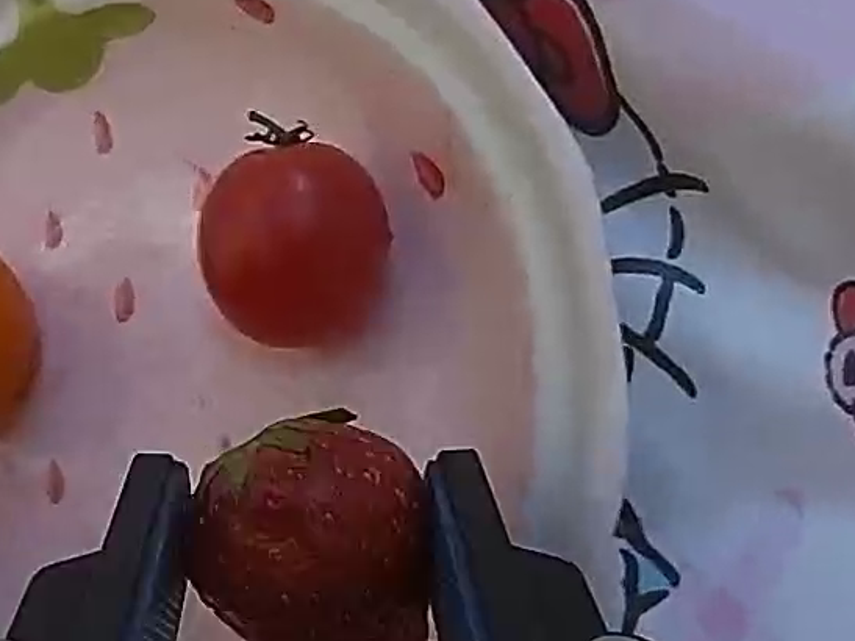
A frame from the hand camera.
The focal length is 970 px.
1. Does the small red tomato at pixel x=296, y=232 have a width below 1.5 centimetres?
no
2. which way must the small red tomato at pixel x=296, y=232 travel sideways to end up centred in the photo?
right
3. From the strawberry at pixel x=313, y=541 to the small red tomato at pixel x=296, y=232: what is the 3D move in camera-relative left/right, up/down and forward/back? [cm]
left by 0.2 centimetres, up by 3.5 centimetres and forward by 4.7 centimetres
